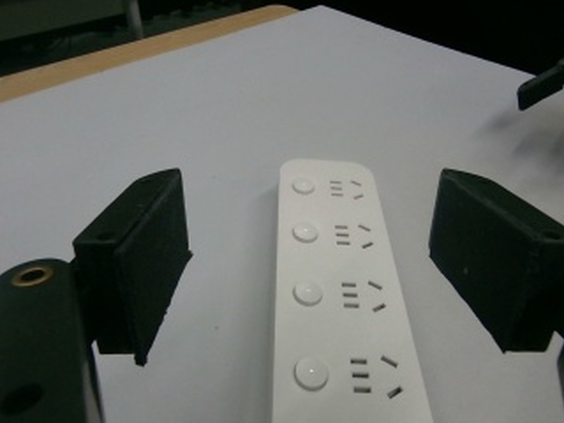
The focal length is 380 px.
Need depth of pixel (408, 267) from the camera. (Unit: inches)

10.1 in

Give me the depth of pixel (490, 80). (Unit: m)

0.486 m

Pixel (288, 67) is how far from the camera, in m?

0.482 m

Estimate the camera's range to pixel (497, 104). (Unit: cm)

43.8 cm

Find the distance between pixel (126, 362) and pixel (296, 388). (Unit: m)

0.095 m

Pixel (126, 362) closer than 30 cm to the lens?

yes

